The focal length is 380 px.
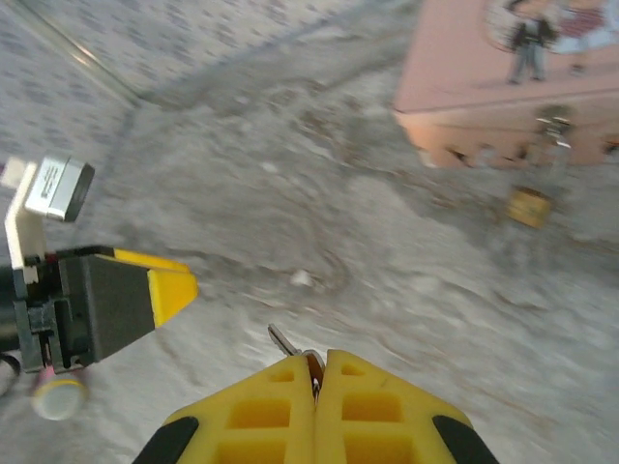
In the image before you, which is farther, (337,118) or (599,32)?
(337,118)

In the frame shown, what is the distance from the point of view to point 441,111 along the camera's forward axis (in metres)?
0.30

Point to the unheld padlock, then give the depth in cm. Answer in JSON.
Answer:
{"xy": [530, 206], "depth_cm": 30.3}

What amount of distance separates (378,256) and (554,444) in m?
0.19

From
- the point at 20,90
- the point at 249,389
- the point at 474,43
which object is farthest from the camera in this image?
the point at 20,90

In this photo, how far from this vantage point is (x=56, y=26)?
707mm

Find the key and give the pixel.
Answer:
[283, 340]

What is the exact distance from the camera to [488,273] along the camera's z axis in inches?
12.20

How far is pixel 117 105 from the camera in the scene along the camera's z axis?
2.703ft

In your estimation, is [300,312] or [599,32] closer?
[599,32]

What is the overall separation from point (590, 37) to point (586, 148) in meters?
0.08

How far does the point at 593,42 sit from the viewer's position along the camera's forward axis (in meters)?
0.25

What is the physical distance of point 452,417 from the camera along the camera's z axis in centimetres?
6.3

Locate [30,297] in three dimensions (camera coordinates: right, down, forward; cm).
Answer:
(-15.1, 3.5, 20.0)

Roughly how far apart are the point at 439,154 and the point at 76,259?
0.988 ft

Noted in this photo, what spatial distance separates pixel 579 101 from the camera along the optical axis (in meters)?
0.25

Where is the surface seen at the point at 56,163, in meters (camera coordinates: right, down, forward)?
(-0.146, -0.039, 0.215)

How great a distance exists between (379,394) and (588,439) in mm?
254

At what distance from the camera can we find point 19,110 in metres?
0.67
